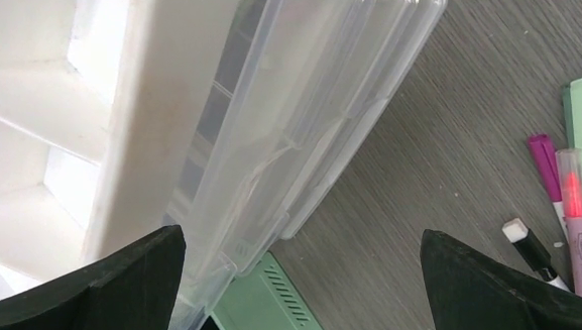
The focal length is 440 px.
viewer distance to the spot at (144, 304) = 0.114 m.
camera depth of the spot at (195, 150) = 0.148 m.
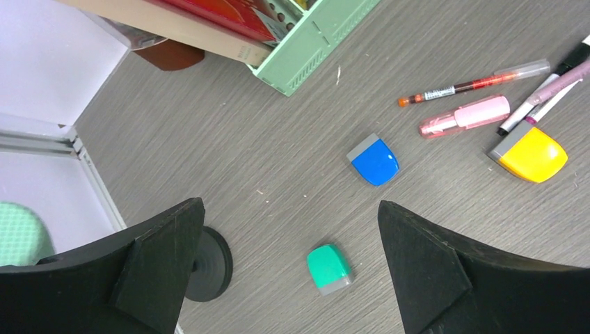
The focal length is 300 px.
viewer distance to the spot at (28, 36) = 0.453 m.
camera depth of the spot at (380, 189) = 0.355 m.
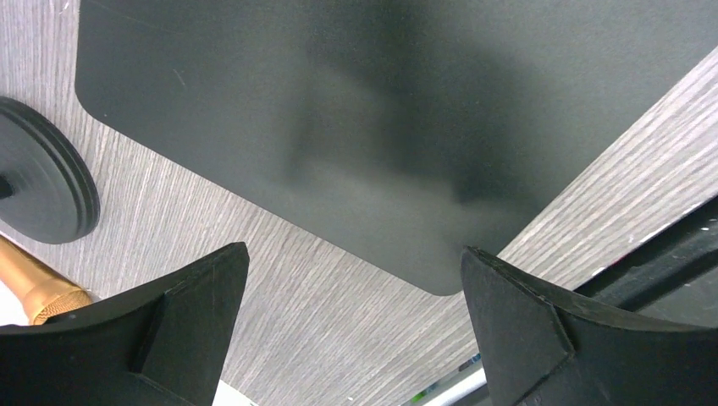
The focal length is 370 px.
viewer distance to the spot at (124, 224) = 0.263 m.
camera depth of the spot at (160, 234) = 0.257 m.
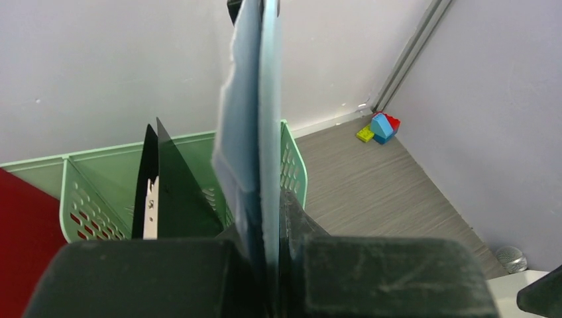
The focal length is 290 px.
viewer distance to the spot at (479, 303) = 0.030 m.
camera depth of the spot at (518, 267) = 0.579 m.
